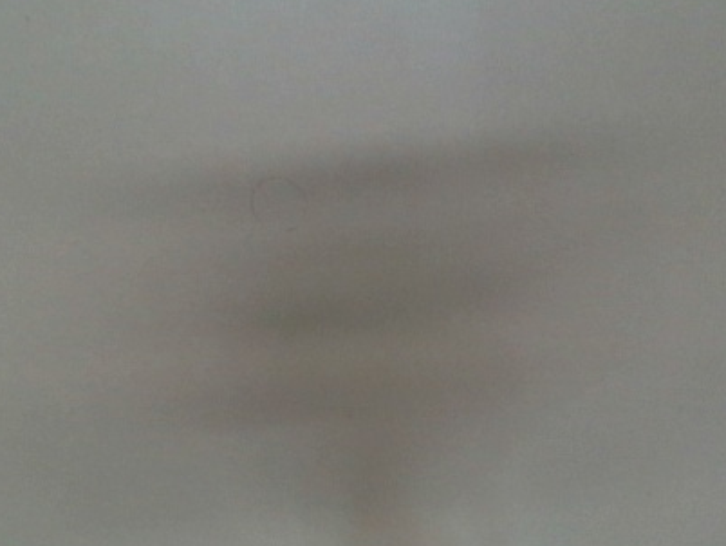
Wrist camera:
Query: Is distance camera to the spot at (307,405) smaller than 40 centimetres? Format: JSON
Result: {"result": false}
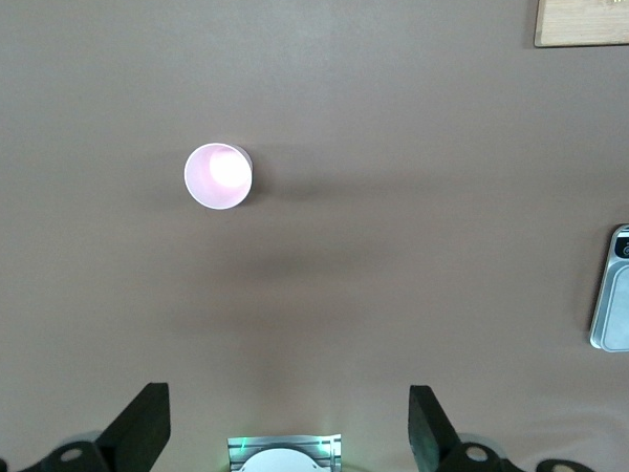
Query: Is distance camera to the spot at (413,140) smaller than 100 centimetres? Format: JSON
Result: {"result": true}
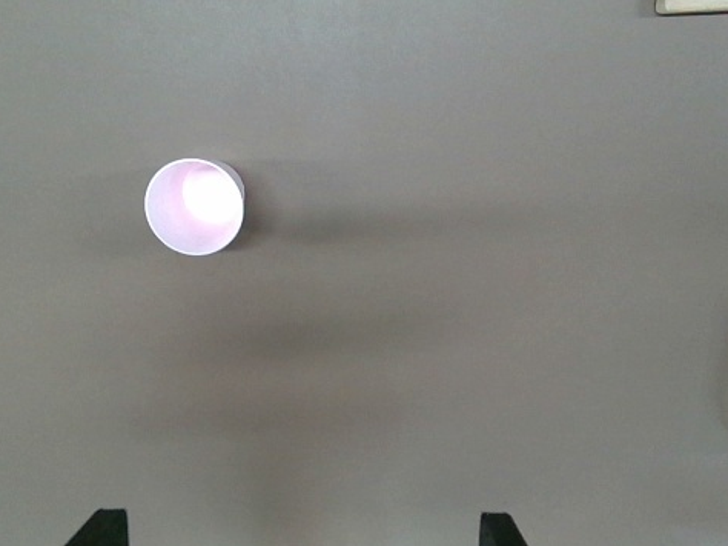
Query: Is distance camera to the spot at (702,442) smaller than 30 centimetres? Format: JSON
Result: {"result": false}
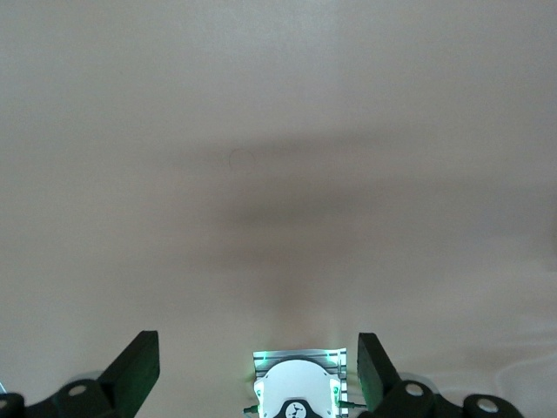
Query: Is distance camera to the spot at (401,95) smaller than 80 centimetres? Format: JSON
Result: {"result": true}
